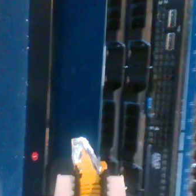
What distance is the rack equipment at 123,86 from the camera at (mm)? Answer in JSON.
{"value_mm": 321}

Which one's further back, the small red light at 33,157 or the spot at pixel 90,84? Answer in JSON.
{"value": "small red light at 33,157"}

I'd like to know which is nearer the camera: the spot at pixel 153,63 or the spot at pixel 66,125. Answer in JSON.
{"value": "spot at pixel 153,63"}

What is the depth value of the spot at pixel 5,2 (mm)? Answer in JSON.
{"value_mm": 382}

